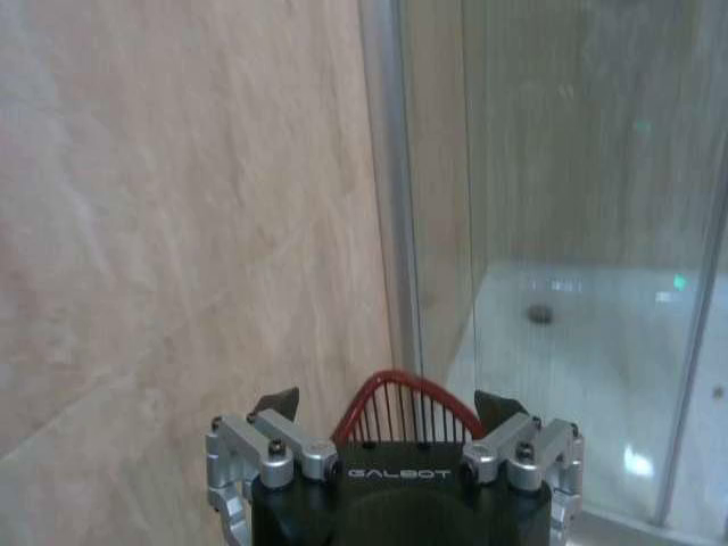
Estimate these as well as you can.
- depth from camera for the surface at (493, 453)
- 12.3cm
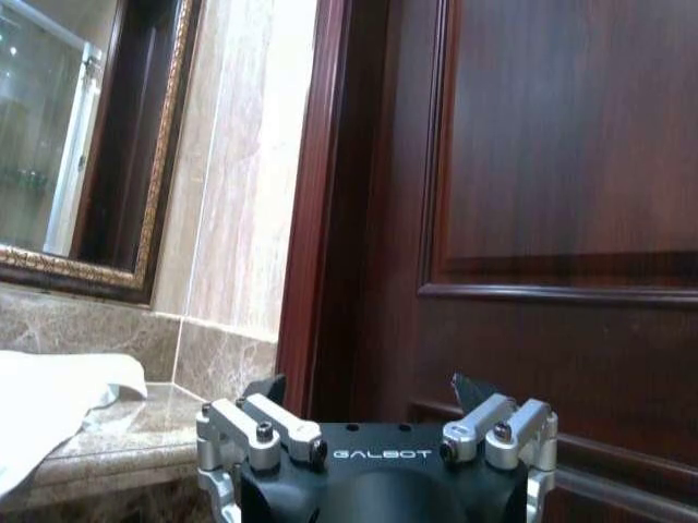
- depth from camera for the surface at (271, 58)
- 79.3cm
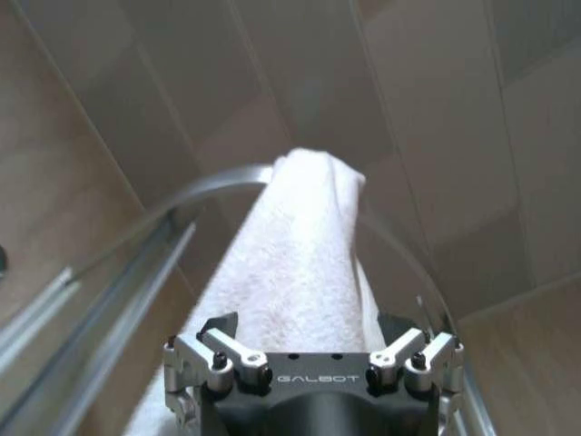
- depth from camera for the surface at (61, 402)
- 33.2cm
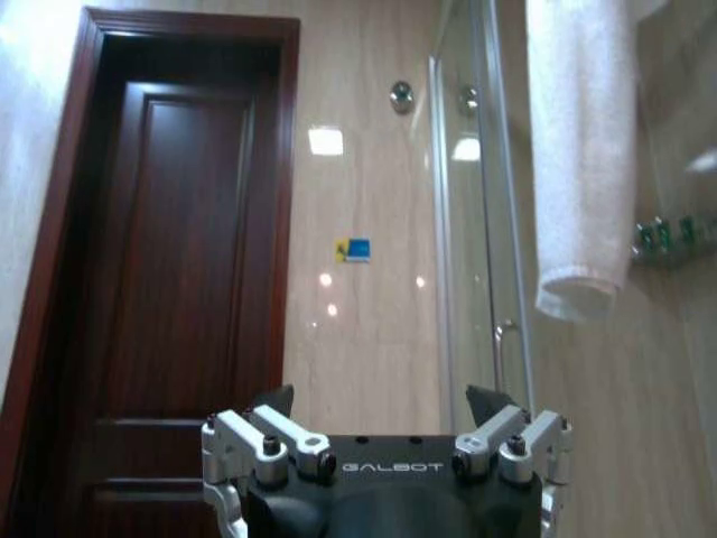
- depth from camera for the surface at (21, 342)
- 107.9cm
